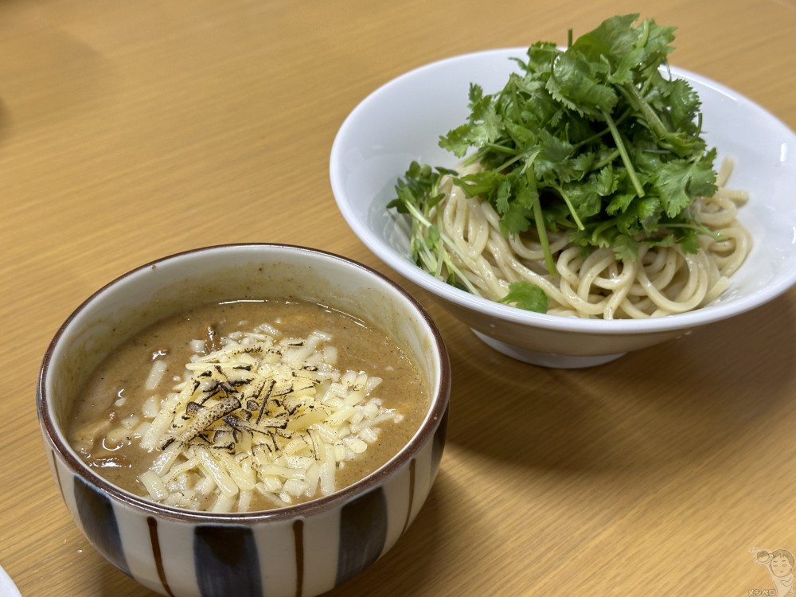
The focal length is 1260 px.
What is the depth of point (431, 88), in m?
0.572
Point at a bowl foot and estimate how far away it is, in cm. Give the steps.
Location: (545, 357)
Edges: (472, 331), (623, 355)
Size in the image = sqrt((623 - 472)^2 + (355 - 331)^2) = 153 px
Actual size ≈ 6.0 cm
Distance = focal length * actual size / size in the image = 1260 * 6.0 / 153 = 49.4 cm
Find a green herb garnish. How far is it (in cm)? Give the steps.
Location: (577, 150)
Edges: (398, 210), (699, 105)
Size in the image = sqrt((699 - 398)^2 + (210 - 105)^2) = 319 px
Actual size ≈ 12.7 cm
Distance = focal length * actual size / size in the image = 1260 * 12.7 / 319 = 50.2 cm
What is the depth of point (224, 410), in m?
0.393
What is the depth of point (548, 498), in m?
0.441
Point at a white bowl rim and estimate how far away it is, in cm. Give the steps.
Location: (275, 513)
Edges: (42, 424), (450, 389)
Size in the image = sqrt((450 - 42)^2 + (424 - 389)^2) = 409 px
Actual size ≈ 11.8 cm
Distance = focal length * actual size / size in the image = 1260 * 11.8 / 409 = 36.4 cm
